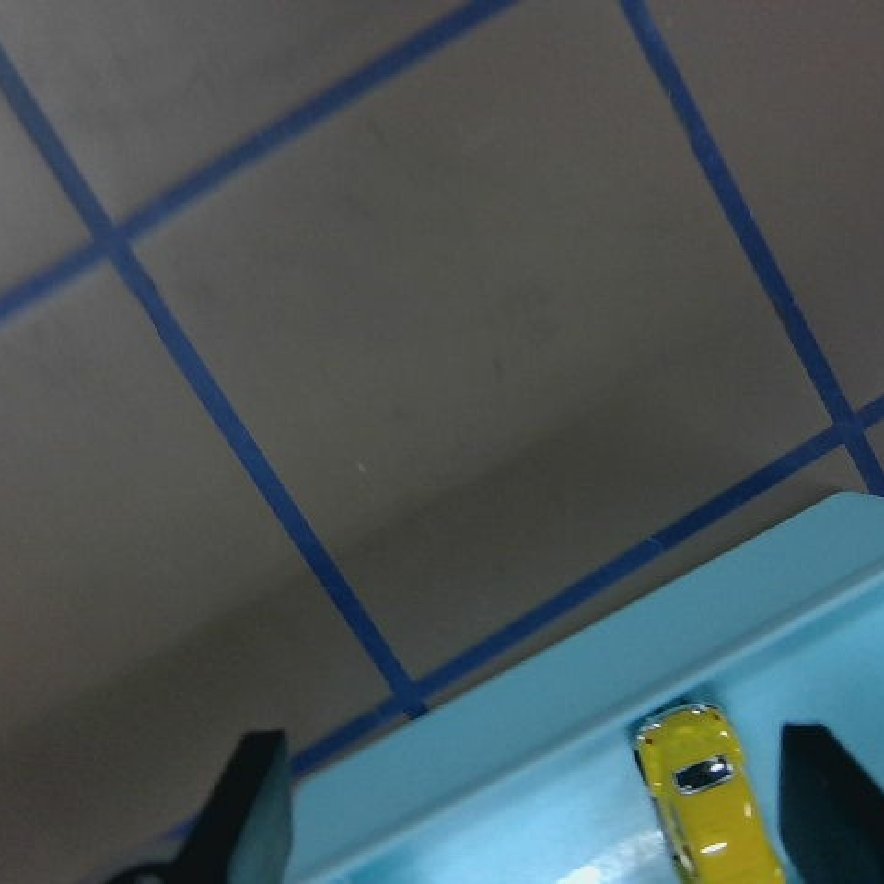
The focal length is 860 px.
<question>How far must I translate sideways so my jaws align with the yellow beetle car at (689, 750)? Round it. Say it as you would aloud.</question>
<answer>Right: nine centimetres</answer>
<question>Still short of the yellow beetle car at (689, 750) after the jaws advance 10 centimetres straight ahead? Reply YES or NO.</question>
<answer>YES</answer>
